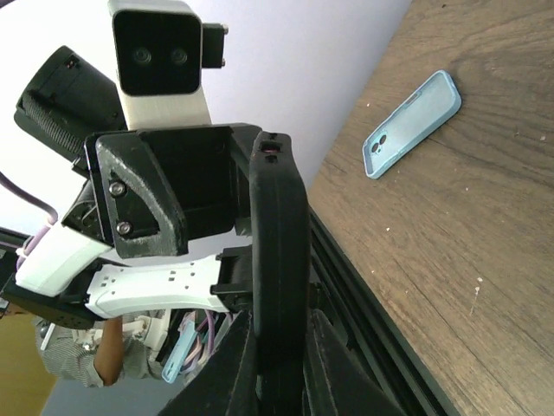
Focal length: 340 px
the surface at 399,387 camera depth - 318 mm
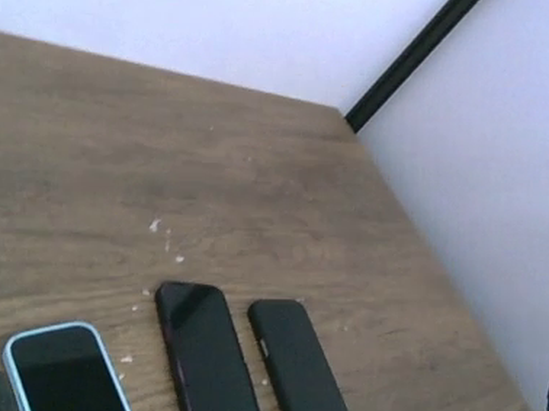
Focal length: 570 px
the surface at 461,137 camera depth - 959 mm
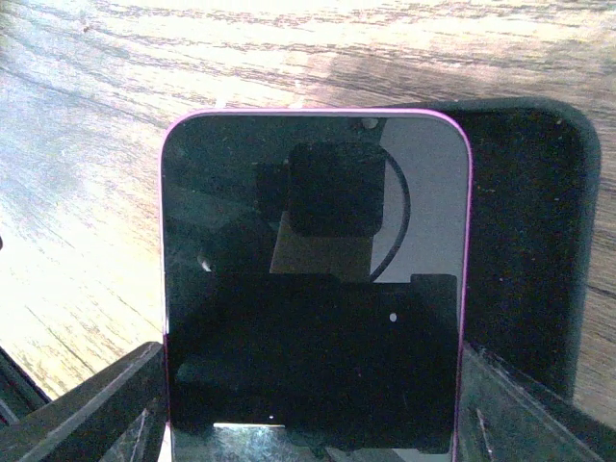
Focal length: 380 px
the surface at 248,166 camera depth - 84 mm
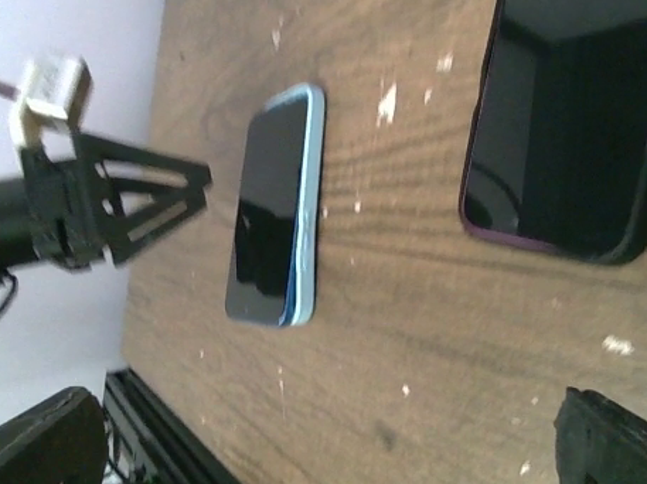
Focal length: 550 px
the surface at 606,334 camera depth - 185 mm
